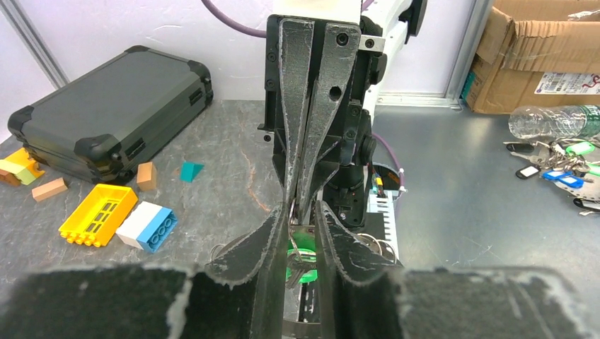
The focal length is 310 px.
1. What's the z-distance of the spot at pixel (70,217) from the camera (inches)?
18.7 inches from the camera.
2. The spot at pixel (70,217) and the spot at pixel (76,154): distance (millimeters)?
Close to 103 millimeters.
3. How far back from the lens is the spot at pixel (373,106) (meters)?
Somewhere near 0.467 meters.
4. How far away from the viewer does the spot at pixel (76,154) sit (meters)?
It's roughly 0.498 meters from the lens.
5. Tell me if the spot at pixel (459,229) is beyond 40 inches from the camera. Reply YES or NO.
NO
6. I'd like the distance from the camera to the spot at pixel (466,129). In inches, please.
25.3 inches from the camera.
